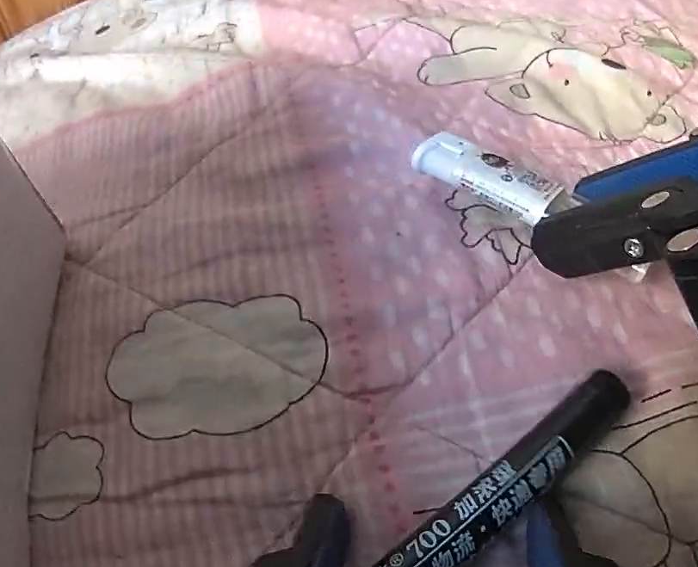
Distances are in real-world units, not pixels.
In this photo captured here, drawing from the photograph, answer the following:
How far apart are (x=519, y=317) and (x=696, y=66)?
0.656 ft

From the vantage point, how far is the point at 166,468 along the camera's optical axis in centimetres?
13.1

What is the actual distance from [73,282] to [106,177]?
5.3cm

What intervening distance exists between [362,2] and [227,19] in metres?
0.08

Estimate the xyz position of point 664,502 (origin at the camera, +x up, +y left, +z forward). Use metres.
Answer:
(-0.053, -0.079, 0.108)

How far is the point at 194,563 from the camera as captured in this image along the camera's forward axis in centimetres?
11.6

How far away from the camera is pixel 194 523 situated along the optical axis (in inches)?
4.79

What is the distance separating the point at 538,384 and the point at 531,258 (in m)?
0.04

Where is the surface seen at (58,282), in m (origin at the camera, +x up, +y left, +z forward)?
(0.004, 0.107, 0.176)

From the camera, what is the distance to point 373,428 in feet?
0.43

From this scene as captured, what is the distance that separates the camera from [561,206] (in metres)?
0.15

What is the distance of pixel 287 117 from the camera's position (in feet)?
0.69

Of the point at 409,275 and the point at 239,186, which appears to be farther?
the point at 239,186

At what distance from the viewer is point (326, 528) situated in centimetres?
10.0

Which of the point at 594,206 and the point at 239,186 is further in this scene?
the point at 239,186

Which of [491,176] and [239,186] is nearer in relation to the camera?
[491,176]

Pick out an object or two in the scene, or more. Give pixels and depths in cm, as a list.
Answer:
- black marker (482, 510): 10.6 cm

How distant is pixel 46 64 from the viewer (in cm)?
29.7
